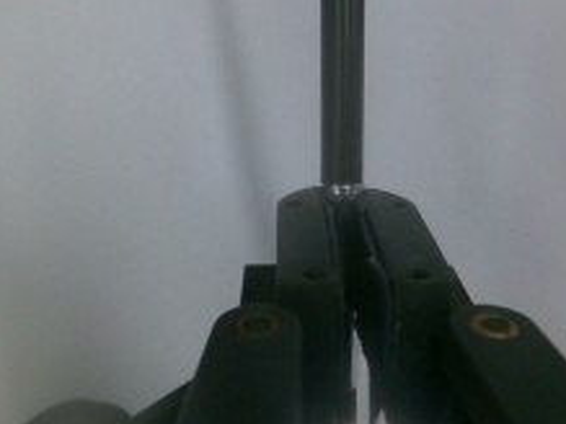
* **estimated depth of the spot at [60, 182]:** 18 cm.
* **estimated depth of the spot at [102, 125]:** 18 cm.
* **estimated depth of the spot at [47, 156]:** 18 cm.
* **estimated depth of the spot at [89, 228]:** 17 cm.
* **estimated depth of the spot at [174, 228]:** 17 cm.
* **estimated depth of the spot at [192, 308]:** 17 cm.
